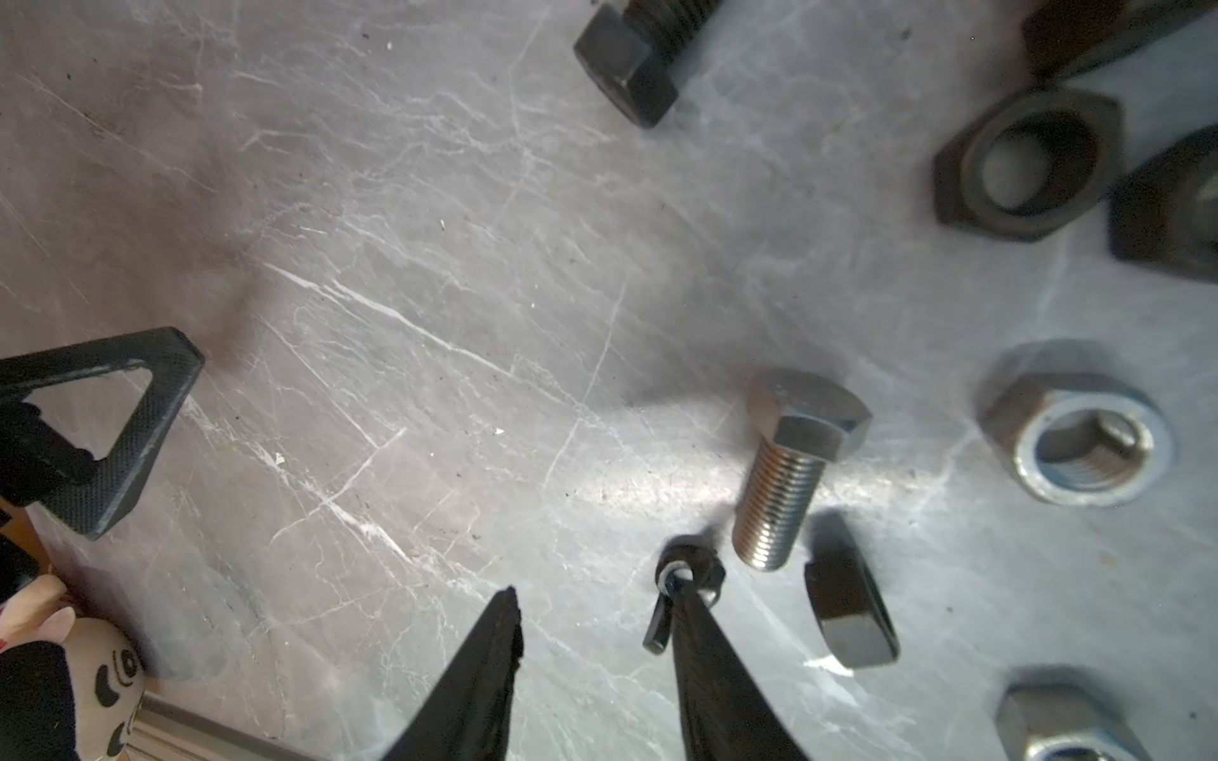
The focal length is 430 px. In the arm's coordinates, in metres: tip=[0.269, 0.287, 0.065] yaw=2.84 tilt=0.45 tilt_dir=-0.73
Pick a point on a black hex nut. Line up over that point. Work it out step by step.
Black hex nut: pixel (851, 603)
Where the gripper would land: (654, 493)
Error right in the picture ≈ 0.054 m
Error up in the picture ≈ -0.005 m
Picture right, in the arm's axes = (cos(yaw), sin(yaw)) = (cos(2.84), sin(2.84)) = (-0.955, 0.297)
Picture up, in the arm's axes = (-sin(yaw), cos(yaw)) = (-0.297, -0.955)
Move = error right × picture right + error up × picture up = 0.054 × (-0.955, 0.297) + (-0.005) × (-0.297, -0.955) = (-0.050, 0.021) m
New position = tip + move = (0.269, 0.287) + (-0.050, 0.021) = (0.219, 0.308) m
Distance to move = √((-0.050)² + 0.021²) = 0.054 m
Lined up before moving (within 0.02 m)? 0.054 ≥ 0.02, so no
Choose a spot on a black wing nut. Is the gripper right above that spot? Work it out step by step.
Black wing nut: pixel (689, 571)
Where the gripper would land: (654, 493)
Error right in the picture ≈ 0.014 m
Error up in the picture ≈ -0.021 m
Picture right, in the arm's axes = (cos(yaw), sin(yaw)) = (cos(2.84), sin(2.84)) = (-0.955, 0.297)
Picture up, in the arm's axes = (-sin(yaw), cos(yaw)) = (-0.297, -0.955)
Move = error right × picture right + error up × picture up = 0.014 × (-0.955, 0.297) + (-0.021) × (-0.297, -0.955) = (-0.007, 0.024) m
New position = tip + move = (0.269, 0.287) + (-0.007, 0.024) = (0.262, 0.311) m
Distance to move = √((-0.007)² + 0.024²) = 0.025 m
Lined up (within 0.02 m)? 0.025 ≥ 0.02, so no
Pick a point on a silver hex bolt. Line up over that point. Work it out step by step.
Silver hex bolt: pixel (784, 474)
Where the gripper would land: (654, 493)
Error right in the picture ≈ 0.036 m
Error up in the picture ≈ 0.022 m
Picture right, in the arm's axes = (cos(yaw), sin(yaw)) = (cos(2.84), sin(2.84)) = (-0.955, 0.297)
Picture up, in the arm's axes = (-sin(yaw), cos(yaw)) = (-0.297, -0.955)
Move = error right × picture right + error up × picture up = 0.036 × (-0.955, 0.297) + 0.022 × (-0.297, -0.955) = (-0.041, -0.010) m
New position = tip + move = (0.269, 0.287) + (-0.041, -0.010) = (0.228, 0.277) m
Distance to move = √((-0.041)² + (-0.010)²) = 0.042 m
Lined up before moving (within 0.02 m)? 0.042 ≥ 0.02, so no
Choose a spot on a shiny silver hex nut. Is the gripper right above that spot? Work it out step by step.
Shiny silver hex nut: pixel (1080, 441)
Where the gripper would land: (654, 493)
Error right in the picture ≈ 0.093 m
Error up in the picture ≈ 0.035 m
Picture right, in the arm's axes = (cos(yaw), sin(yaw)) = (cos(2.84), sin(2.84)) = (-0.955, 0.297)
Picture up, in the arm's axes = (-sin(yaw), cos(yaw)) = (-0.297, -0.955)
Move = error right × picture right + error up × picture up = 0.093 × (-0.955, 0.297) + 0.035 × (-0.297, -0.955) = (-0.099, -0.006) m
New position = tip + move = (0.269, 0.287) + (-0.099, -0.006) = (0.170, 0.281) m
Distance to move = √((-0.099)² + (-0.006)²) = 0.099 m
Lined up (within 0.02 m)? 0.099 ≥ 0.02, so no
